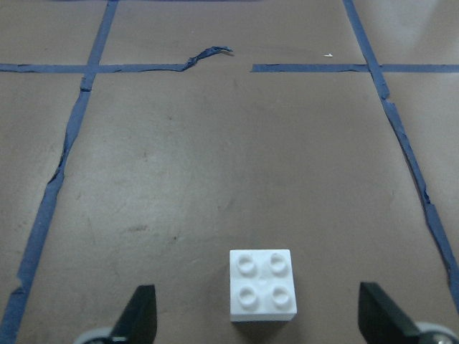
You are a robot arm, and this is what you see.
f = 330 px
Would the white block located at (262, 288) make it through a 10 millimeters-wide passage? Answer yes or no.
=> no
